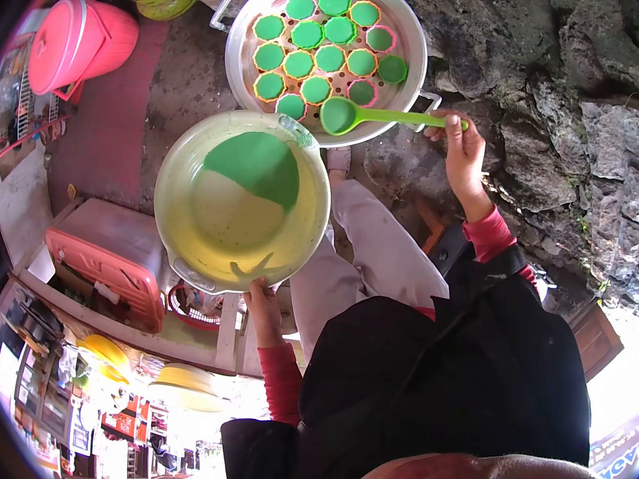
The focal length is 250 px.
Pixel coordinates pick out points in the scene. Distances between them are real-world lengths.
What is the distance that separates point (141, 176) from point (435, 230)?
1.320m

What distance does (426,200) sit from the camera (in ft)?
3.556

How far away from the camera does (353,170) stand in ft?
3.376

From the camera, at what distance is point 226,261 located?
1.505ft

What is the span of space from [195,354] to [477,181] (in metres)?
0.889

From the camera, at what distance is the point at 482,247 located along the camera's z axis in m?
0.310

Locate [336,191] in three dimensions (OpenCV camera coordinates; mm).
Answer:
(63, -185, 945)

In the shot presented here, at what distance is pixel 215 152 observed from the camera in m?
0.443

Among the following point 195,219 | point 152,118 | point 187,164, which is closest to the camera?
point 187,164

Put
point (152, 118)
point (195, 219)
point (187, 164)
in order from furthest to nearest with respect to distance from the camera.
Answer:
point (152, 118), point (195, 219), point (187, 164)

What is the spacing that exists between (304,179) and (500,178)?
753 mm

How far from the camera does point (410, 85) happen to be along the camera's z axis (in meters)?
0.410

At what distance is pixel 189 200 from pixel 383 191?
2.896ft

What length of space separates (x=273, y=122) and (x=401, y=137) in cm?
74.0

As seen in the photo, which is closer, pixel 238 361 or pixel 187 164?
pixel 187 164

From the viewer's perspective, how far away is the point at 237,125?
39.2 cm

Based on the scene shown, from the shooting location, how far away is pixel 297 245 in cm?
47.5

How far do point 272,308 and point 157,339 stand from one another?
22.50 inches

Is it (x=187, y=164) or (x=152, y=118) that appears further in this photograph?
(x=152, y=118)

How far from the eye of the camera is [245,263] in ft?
1.552

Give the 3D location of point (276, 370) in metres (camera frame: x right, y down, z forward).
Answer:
(-0.077, 0.225, 0.379)

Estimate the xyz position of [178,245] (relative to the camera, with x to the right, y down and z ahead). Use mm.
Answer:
(-236, 12, 365)
